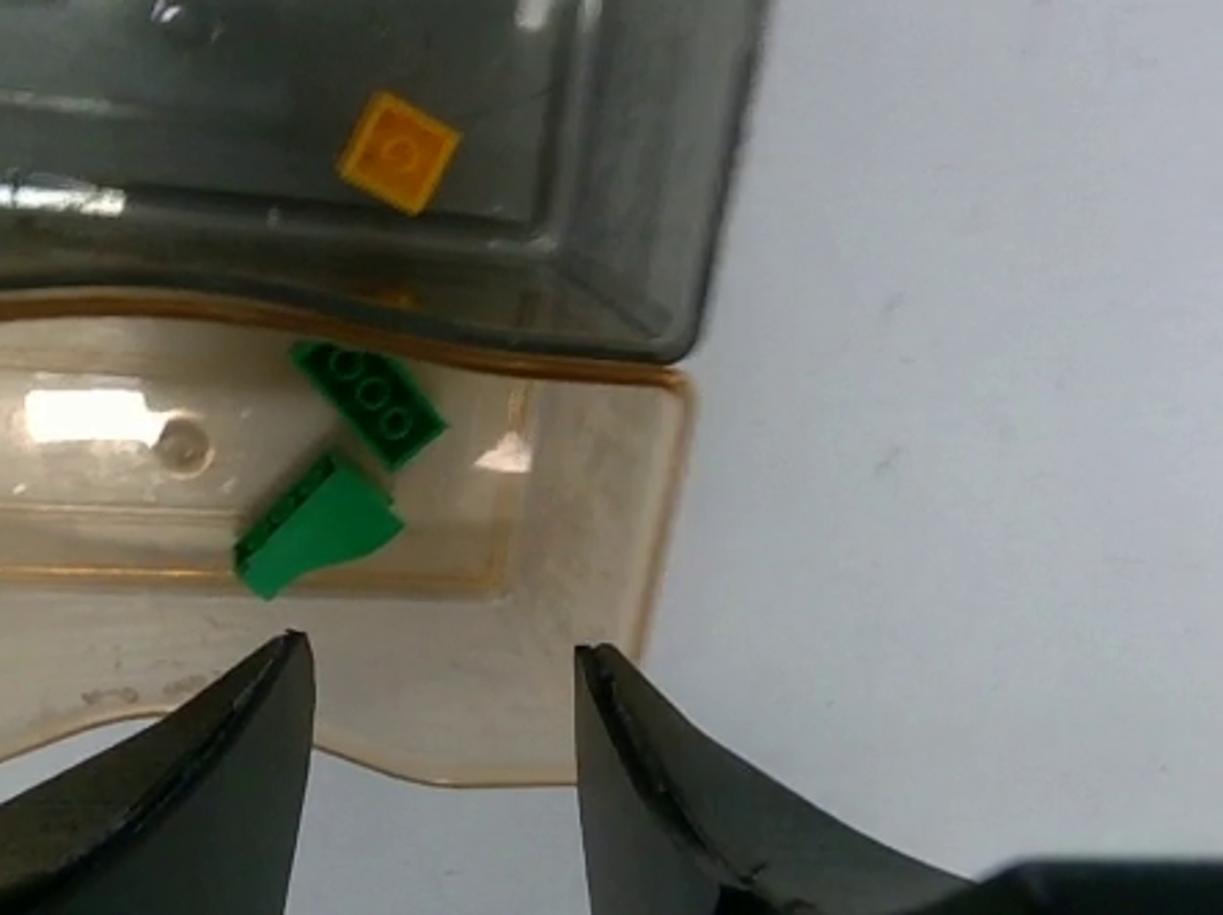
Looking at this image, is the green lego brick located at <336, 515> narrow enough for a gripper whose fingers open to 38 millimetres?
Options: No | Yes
Yes
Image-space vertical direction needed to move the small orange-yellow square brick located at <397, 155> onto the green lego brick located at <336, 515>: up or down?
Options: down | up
down
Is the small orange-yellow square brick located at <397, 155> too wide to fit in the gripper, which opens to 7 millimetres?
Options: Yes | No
Yes
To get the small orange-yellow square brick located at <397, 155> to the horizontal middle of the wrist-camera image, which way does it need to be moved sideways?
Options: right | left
right
